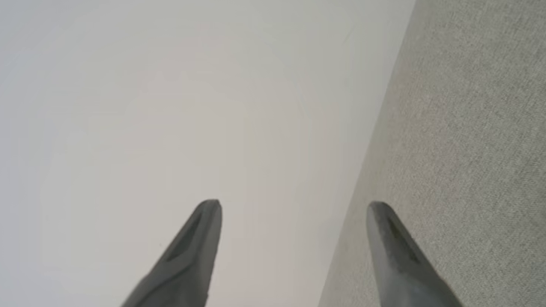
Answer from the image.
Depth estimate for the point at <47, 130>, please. 687mm.
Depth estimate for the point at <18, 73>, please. 633mm.
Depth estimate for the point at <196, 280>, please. 84mm.
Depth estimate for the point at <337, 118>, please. 670mm.
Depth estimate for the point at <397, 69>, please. 380mm.
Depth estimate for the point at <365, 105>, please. 654mm.
